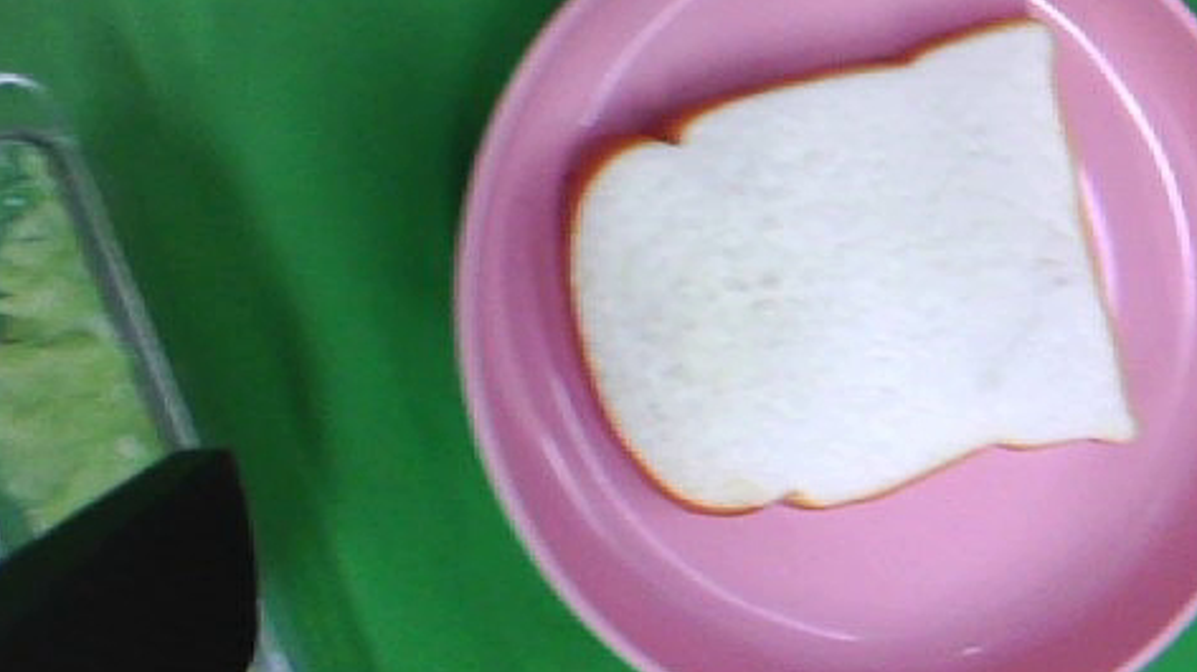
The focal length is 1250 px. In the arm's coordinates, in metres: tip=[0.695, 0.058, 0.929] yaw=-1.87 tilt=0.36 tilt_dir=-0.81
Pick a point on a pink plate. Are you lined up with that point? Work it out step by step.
Pink plate: pixel (949, 612)
Spot straight below the gripper: (588, 295)
Offset right in the picture ≈ 0.095 m
Offset up in the picture ≈ -0.085 m
Picture right, in the arm's axes = (cos(yaw), sin(yaw)) = (cos(-1.87), sin(-1.87)) = (-0.295, -0.956)
Picture up, in the arm's axes = (-sin(yaw), cos(yaw)) = (0.956, -0.295)
Move = offset right * picture right + offset up * picture up = 0.095 * (-0.295, -0.956) + (-0.085) * (0.956, -0.295) = (-0.109, -0.066) m
Goal = tip + move = (0.695, 0.058) + (-0.109, -0.066) = (0.586, -0.008) m
Distance to move = sqrt((-0.109)^2 + (-0.066)^2) = 0.127 m
Lined up (within 0.02 m)? 0.127 >= 0.02, so no
